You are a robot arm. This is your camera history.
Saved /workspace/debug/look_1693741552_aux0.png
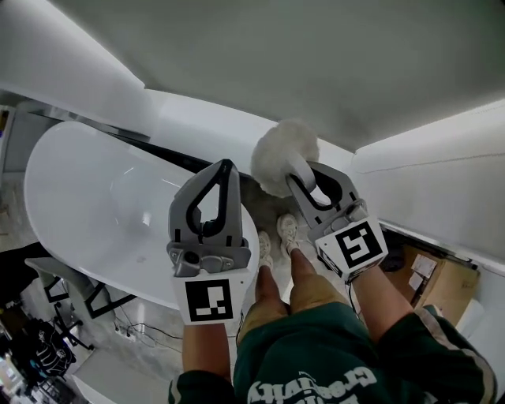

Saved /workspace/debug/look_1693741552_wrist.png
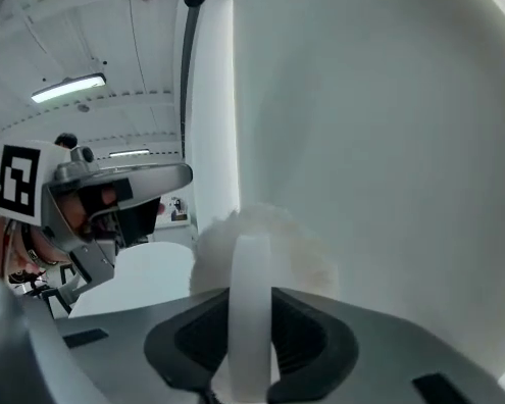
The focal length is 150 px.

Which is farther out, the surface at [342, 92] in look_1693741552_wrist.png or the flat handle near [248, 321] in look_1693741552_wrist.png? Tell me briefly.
The surface at [342, 92] in look_1693741552_wrist.png.
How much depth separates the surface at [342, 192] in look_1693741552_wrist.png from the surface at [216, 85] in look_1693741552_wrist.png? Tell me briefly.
425 millimetres behind.
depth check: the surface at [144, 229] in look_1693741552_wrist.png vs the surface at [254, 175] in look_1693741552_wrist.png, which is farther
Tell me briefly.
The surface at [254, 175] in look_1693741552_wrist.png is deeper.
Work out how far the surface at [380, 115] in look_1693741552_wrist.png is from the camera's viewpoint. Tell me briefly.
About 140 millimetres from the camera.
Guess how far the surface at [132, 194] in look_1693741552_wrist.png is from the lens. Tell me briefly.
The camera is 105 millimetres from the surface at [132, 194] in look_1693741552_wrist.png.
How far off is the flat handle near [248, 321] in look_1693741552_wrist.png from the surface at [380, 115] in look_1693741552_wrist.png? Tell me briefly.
They're about 244 millimetres apart.
